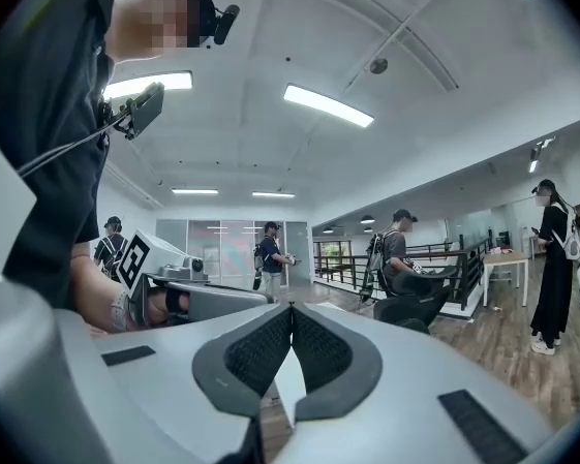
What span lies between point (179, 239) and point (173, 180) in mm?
1936

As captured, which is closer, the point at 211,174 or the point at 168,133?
the point at 168,133

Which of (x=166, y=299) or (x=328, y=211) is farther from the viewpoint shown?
(x=328, y=211)

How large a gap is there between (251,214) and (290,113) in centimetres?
338.6

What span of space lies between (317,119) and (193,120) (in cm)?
244.3

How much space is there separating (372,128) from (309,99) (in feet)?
6.975

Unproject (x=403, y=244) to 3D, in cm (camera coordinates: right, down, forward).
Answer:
(120.2, 14.1, 143.2)

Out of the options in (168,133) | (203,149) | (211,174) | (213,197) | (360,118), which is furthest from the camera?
(213,197)

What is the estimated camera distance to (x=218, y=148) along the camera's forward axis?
3277 mm

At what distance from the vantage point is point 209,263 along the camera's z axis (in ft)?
14.782

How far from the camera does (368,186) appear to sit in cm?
330.8

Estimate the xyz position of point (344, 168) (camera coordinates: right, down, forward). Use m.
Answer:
(1.559, -1.787, 4.080)

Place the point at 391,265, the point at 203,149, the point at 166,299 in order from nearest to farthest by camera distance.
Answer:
the point at 166,299 < the point at 391,265 < the point at 203,149

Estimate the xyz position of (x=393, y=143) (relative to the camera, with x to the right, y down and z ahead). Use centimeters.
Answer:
(210.0, -178.8, 252.9)

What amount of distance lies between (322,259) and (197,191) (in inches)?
178.55

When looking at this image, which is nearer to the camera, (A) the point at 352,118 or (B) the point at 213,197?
(A) the point at 352,118

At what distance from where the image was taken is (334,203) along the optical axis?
4.631 m

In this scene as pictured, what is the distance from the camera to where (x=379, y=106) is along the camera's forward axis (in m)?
2.116

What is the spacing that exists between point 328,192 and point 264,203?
7.236 feet

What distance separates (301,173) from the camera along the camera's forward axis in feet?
15.638

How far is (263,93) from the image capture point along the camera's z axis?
1.989m

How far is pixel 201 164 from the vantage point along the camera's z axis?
382.8 centimetres

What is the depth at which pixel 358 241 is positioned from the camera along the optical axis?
564.6cm
